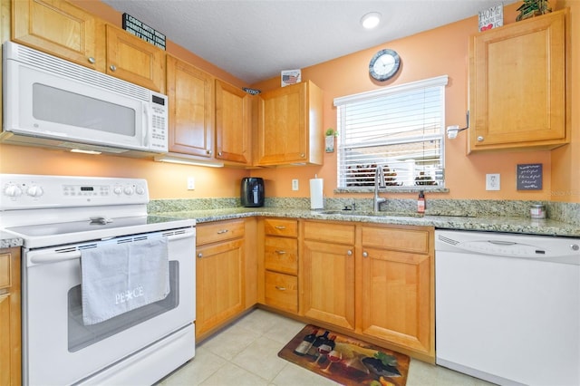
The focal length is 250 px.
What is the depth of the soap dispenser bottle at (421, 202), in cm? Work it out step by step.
Endpoints: (421, 190), (421, 213)
Real size ≈ 18.6 cm
Apparent size = 213 - 190 = 23 px
Distance from the camera = focal length × real size / apparent size = 250 × 18.6 / 23 = 202.2 cm
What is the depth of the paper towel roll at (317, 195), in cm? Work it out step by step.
Endpoints: (316, 177), (316, 210)
Real size ≈ 31.6 cm
Apparent size = 210 - 177 = 33 px
Distance from the camera = focal length × real size / apparent size = 250 × 31.6 / 33 = 239.4 cm
